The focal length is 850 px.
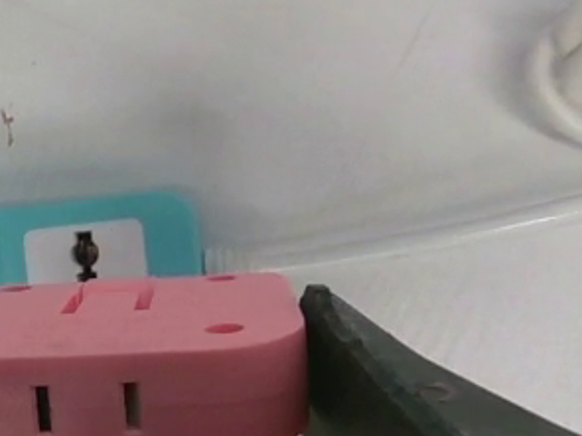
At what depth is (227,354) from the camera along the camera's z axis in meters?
0.119

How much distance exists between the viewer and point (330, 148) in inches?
10.39

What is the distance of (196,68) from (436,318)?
0.104m

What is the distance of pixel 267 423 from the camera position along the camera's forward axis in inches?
4.80

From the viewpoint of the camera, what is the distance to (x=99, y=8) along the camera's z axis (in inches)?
10.33

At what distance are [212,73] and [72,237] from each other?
0.234 feet

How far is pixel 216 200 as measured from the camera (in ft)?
0.857

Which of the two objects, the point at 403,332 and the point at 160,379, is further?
the point at 403,332

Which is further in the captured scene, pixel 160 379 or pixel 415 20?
pixel 415 20

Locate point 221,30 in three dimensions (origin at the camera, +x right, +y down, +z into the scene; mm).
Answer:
(-23, -59, 264)

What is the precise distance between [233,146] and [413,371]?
16.2 centimetres

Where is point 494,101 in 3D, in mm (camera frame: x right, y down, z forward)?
(57, -35, 267)

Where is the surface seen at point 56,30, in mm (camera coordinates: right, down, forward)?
(-75, -60, 261)

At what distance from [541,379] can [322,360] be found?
15.1 centimetres

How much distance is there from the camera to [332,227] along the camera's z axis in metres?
0.263

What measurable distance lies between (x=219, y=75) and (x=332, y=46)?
3.5 centimetres

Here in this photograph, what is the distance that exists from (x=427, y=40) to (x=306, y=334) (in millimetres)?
154

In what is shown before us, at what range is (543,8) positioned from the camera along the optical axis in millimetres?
270

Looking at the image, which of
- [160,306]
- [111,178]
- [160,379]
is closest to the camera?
[160,379]

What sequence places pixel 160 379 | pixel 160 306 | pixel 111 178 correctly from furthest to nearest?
pixel 111 178
pixel 160 306
pixel 160 379

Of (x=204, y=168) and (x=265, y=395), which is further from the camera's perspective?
(x=204, y=168)

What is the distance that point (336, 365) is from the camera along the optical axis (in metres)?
0.122

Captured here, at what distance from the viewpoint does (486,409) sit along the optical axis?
3.86 inches
